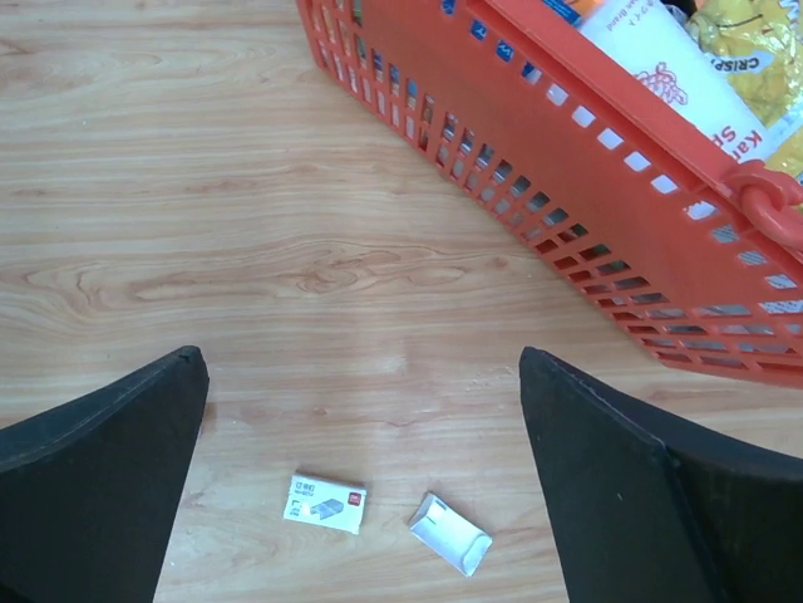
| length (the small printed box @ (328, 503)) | 53 mm |
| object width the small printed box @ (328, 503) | 30 mm |
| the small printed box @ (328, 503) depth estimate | 375 mm |
